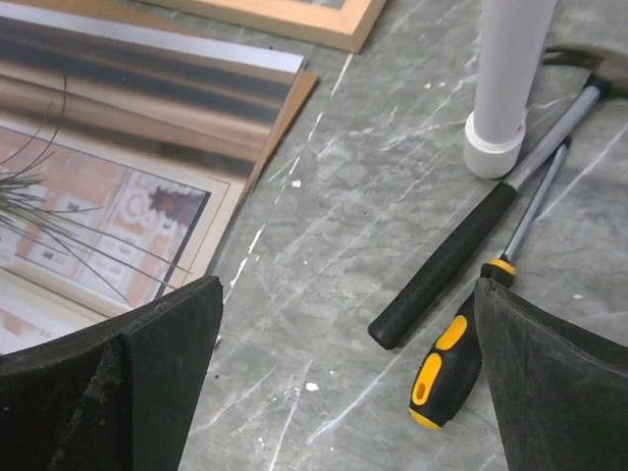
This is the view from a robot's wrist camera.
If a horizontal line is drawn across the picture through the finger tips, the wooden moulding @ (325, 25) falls above it.
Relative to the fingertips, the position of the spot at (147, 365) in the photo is lower.
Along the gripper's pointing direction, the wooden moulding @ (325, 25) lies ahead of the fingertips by 25 cm.
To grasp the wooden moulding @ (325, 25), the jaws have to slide left.
